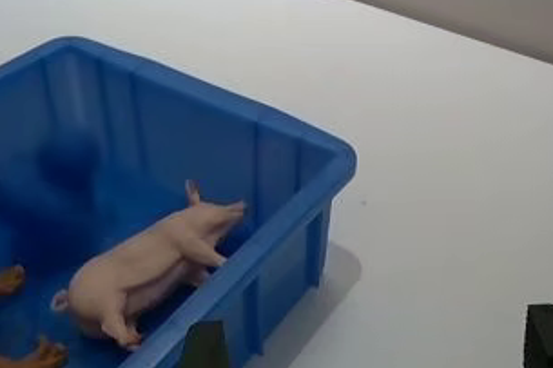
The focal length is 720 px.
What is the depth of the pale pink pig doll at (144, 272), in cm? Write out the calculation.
Actual span: about 8.0 cm
Edge pixels: (83, 332), (213, 205)
Span in the image = sqrt((213 - 83)^2 + (332 - 205)^2) = 182 px
Depth = focal length * actual span / span in the image = 720 * 8.0 / 182 = 31.6 cm
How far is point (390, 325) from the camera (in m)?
0.330
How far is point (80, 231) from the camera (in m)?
0.353
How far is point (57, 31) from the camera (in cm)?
51.1
